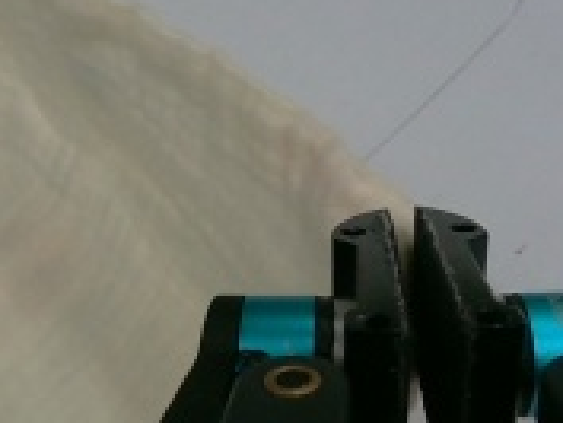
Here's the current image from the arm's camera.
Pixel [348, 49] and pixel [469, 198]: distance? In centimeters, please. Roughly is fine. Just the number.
7
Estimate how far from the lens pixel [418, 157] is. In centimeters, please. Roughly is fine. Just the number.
20
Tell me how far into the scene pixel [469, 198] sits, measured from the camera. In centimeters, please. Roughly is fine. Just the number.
19
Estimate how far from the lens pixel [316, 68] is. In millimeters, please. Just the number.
235
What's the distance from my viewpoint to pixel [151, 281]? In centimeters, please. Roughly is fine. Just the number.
20
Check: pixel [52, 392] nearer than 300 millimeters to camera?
yes
